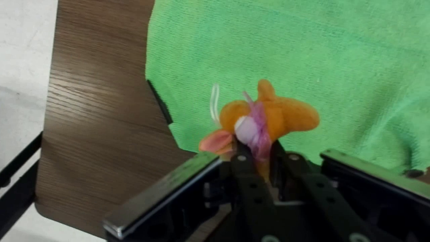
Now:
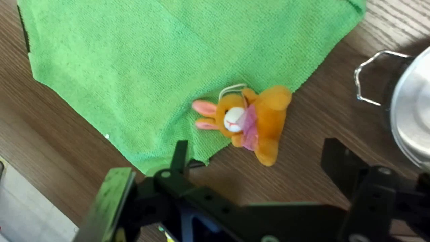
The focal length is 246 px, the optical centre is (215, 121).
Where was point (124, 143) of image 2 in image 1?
hidden
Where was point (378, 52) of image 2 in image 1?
out of view
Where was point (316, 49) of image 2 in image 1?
out of view
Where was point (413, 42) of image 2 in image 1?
out of view
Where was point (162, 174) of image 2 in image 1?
on the gripper
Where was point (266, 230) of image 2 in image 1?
on the gripper
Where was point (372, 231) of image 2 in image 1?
on the gripper
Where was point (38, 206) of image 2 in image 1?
out of view
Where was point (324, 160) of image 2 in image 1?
on the gripper
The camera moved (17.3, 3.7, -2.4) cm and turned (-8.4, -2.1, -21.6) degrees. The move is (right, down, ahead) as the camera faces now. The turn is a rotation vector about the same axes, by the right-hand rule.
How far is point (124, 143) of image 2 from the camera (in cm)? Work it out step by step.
Match in image 1: hidden, so can't triangulate
Depth: about 26.9 cm
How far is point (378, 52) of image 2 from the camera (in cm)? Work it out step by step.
Match in image 1: out of view, so can't triangulate
Depth: about 18.6 cm
